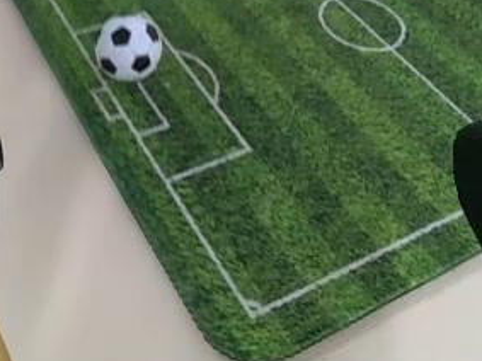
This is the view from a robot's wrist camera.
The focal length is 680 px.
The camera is 16.2 centimeters above the table.
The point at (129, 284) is 0.0 centimeters above the table.
